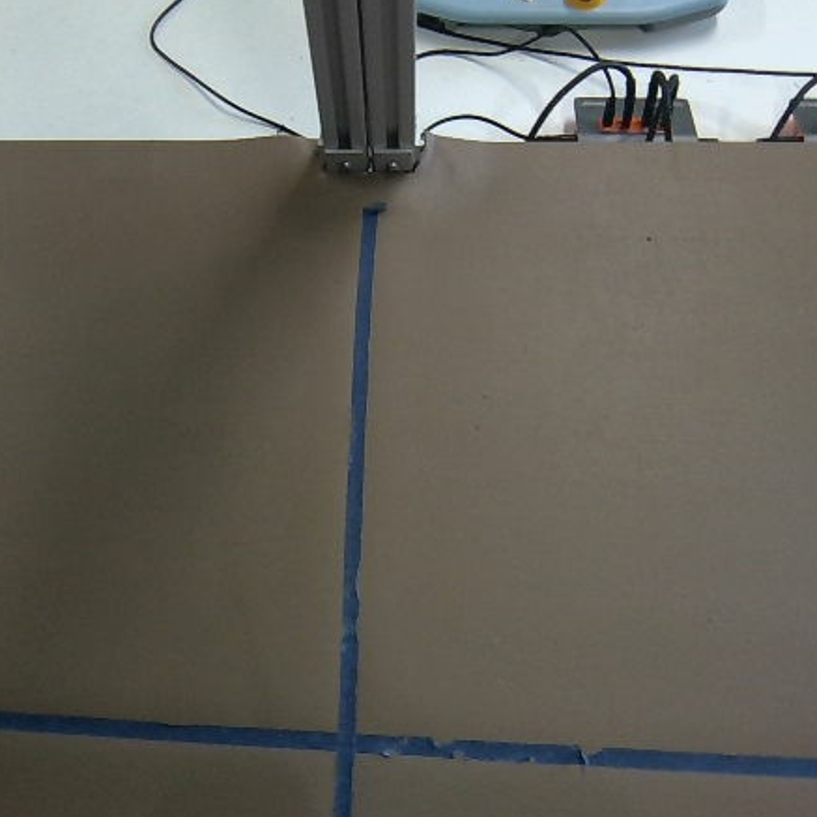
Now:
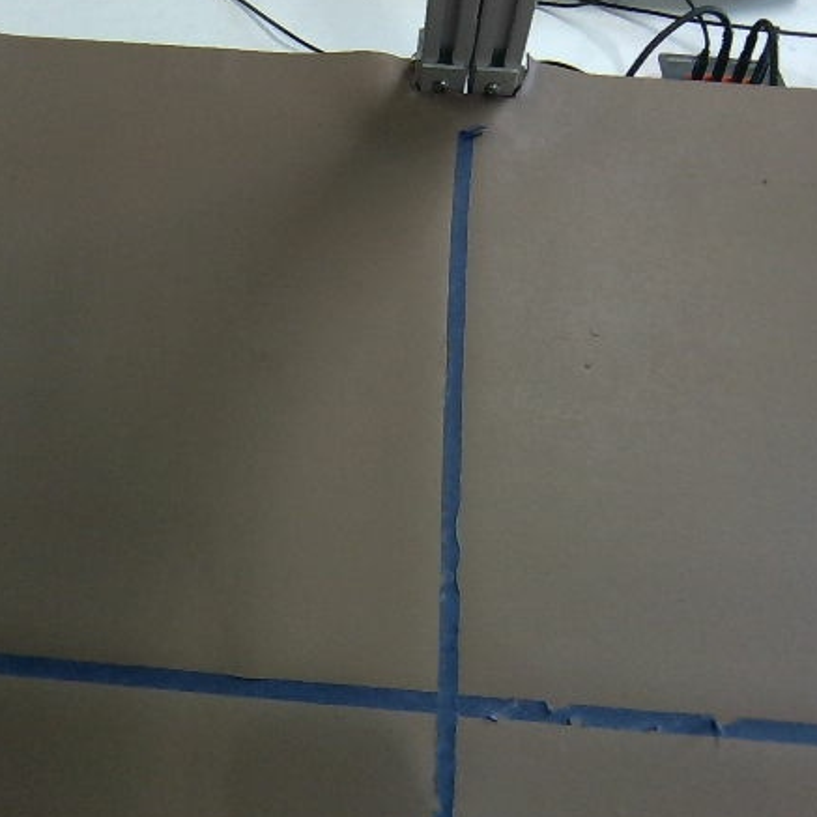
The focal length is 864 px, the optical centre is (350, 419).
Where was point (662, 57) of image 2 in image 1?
[578, 100]
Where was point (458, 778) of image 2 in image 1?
[355, 808]
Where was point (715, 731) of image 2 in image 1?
[581, 761]
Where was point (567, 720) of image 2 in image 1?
[450, 754]
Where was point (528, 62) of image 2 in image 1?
[423, 140]
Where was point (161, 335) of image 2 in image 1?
[98, 418]
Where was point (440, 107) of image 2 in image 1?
[346, 186]
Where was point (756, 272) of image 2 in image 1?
[635, 328]
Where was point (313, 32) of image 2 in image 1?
[250, 98]
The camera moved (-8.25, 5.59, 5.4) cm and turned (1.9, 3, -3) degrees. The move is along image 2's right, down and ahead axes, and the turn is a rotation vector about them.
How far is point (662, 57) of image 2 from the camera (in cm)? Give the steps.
Match in image 1: (578, 100)
Lens distortion: small
With the camera's turn undone = (578, 100) rotated by (-1.9, -3, 3) degrees = (543, 147)
Disparity in x = 543 - 662 = -119 px
Pixels from centre = 543 - 350 = 193 px
Depth = (focal length * move right - pixels from centre * move ahead) / disparity = (864 * (-8.25) - 193 * 5.4) / (-119) = (-7128 - 1042.2) / (-119) = -8170.2 / (-119) = 68.7 cm
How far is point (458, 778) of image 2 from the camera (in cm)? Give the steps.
Match in image 1: (355, 808)
Lens distortion: small
With the camera's turn undone = (355, 808) rotated by (-1.9, -3, 3) degrees = (288, 842)
Disparity in x = 288 - 458 = -170 px
Pixels from centre = 288 - 350 = -62 px
Depth = (focal length * move right - pixels from centre * move ahead) / disparity = (864 * (-8.25) - (-62) * 5.4) / (-170) = (-7128 - (-334.8)) / (-170) = -6793.2 / (-170) = 40.0 cm
